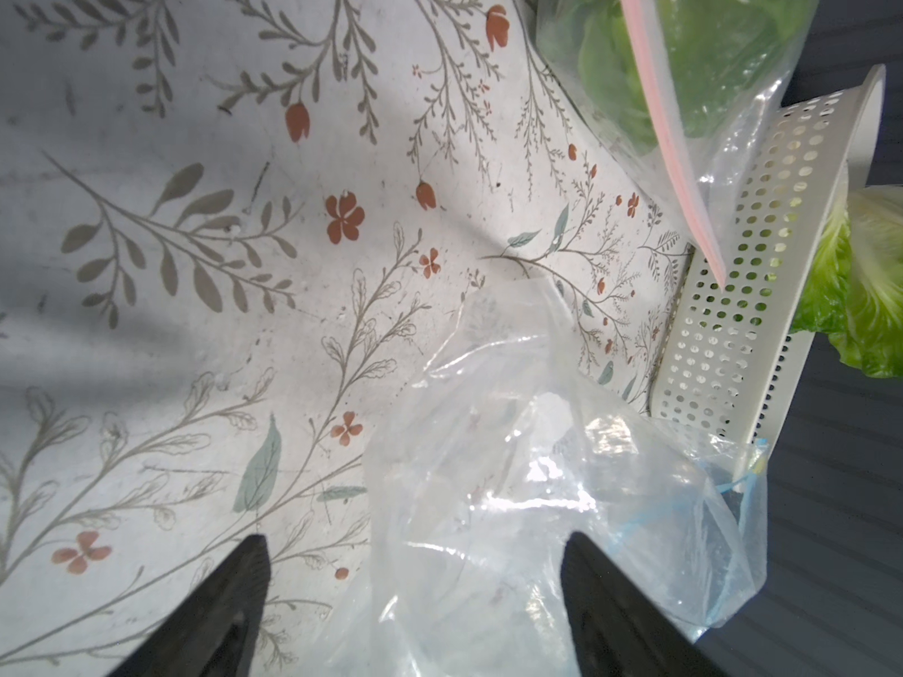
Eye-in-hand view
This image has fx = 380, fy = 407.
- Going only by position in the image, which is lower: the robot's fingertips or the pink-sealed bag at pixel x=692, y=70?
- The robot's fingertips.
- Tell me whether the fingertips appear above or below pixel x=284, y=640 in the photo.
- Above.
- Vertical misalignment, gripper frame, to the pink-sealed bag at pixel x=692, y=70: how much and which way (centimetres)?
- 10.7 centimeters up.
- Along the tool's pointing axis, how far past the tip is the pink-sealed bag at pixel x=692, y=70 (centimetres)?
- 10.0 centimeters.
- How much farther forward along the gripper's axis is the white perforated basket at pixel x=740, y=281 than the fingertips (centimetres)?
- 24.9 centimeters.
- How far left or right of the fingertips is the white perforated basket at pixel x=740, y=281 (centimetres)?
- 28.2 centimeters to the right.
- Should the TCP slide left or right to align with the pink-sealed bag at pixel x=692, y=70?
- Right.
